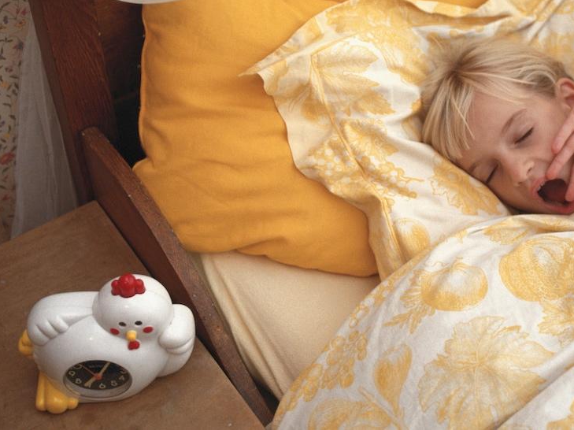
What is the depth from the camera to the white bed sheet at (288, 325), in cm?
103.9
